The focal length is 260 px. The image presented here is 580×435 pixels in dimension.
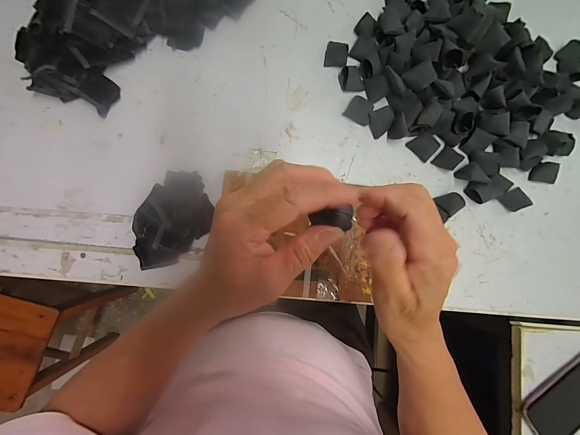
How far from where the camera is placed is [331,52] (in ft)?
1.429

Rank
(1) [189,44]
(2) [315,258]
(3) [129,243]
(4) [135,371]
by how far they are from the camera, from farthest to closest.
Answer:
1. (1) [189,44]
2. (3) [129,243]
3. (4) [135,371]
4. (2) [315,258]

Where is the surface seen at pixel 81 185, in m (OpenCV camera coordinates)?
(-0.306, -0.047, 0.380)

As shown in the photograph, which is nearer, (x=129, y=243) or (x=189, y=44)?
(x=129, y=243)

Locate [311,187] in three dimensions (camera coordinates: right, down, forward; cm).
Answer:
(1.2, -1.7, 14.1)

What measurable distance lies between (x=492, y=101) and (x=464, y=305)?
33.6 cm

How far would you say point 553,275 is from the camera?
1.421 ft

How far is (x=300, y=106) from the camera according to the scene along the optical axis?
0.425m

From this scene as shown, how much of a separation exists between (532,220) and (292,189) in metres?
0.501

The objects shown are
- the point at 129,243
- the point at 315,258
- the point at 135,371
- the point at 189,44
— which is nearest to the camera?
the point at 315,258

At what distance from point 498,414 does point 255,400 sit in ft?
1.634

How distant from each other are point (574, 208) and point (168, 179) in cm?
66.0

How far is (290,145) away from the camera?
415 mm

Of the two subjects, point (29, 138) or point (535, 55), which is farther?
point (535, 55)

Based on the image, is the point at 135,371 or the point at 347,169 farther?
the point at 347,169

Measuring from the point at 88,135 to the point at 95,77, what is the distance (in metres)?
0.087

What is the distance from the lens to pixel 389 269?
0.508ft

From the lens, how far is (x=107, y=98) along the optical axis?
0.393m

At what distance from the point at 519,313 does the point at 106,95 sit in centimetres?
73.5

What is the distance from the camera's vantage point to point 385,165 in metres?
0.427

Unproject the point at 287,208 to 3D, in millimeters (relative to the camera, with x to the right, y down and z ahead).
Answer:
(-1, -5, 137)

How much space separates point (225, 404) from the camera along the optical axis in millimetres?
223

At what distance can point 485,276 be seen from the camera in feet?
1.380
